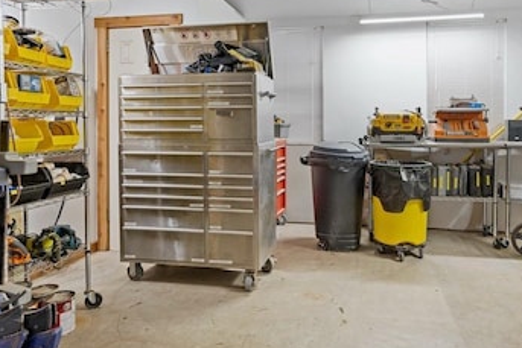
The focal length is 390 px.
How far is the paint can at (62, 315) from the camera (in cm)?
214.3
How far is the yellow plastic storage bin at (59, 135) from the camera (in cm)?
230.7
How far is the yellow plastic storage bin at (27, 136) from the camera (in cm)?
211.1
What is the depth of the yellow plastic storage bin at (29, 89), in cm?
209.6
